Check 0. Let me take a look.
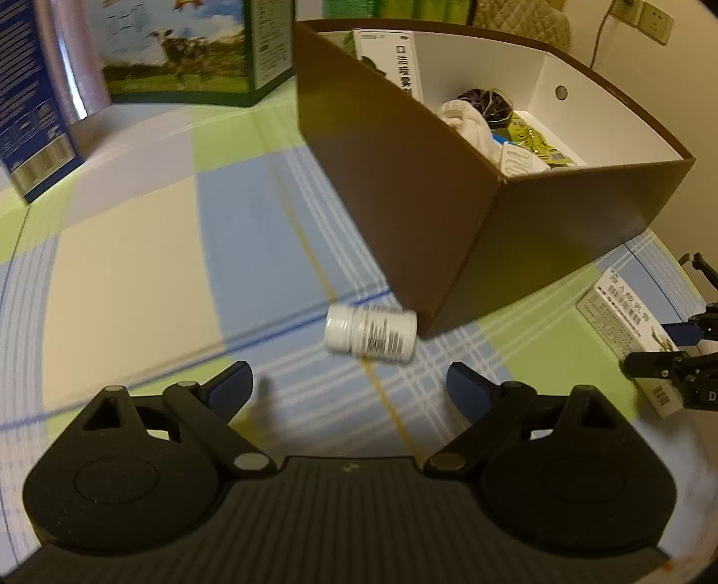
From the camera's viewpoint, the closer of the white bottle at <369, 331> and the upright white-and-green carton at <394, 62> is the white bottle.
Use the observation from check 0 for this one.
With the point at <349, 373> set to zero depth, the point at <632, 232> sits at 6.4 cm.
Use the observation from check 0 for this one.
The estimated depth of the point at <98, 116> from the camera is 34.8 cm.
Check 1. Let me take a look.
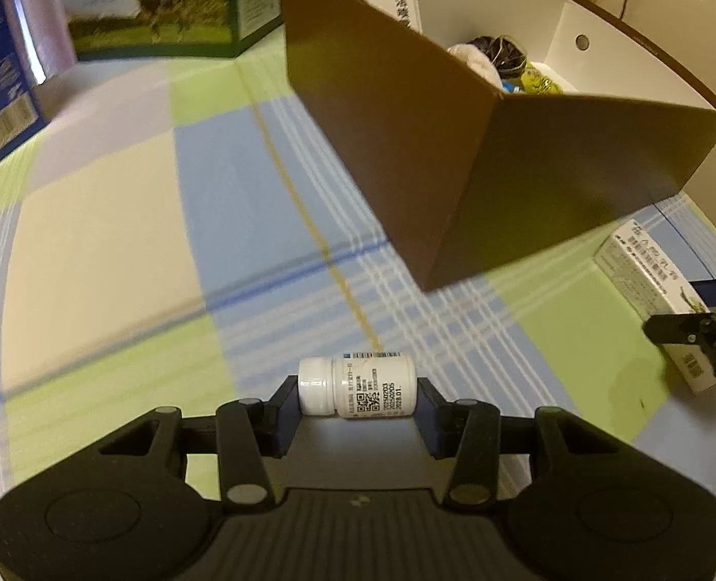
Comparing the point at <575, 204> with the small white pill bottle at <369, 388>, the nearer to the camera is the small white pill bottle at <369, 388>.
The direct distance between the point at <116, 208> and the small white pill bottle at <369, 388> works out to 20.6 cm.
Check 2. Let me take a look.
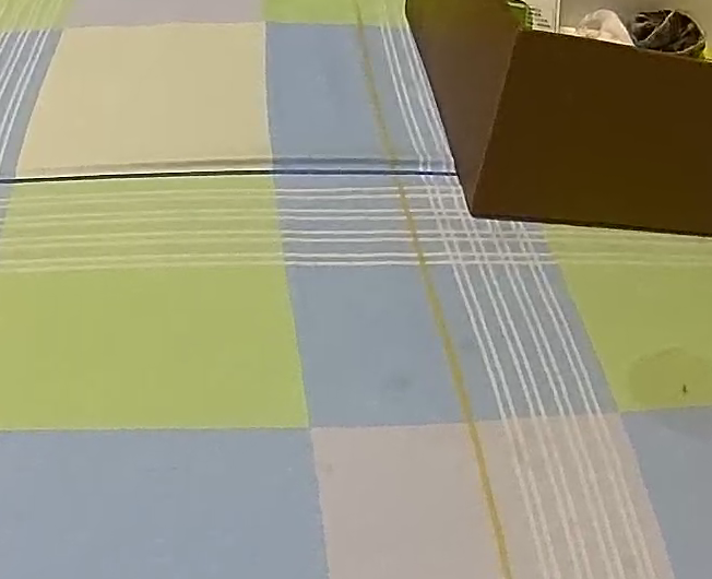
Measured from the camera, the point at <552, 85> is 39.0 cm away.
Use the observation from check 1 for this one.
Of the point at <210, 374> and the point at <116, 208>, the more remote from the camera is the point at <116, 208>.
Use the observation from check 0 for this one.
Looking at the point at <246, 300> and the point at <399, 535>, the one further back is the point at <246, 300>.
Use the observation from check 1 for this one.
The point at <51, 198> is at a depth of 21.9 cm.
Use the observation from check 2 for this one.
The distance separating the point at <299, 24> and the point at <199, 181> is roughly 19.9 cm.
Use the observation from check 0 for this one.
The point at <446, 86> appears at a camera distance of 32.2 cm.
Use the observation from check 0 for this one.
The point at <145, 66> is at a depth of 30.6 cm.
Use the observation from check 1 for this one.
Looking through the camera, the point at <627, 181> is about 19.1 cm away.
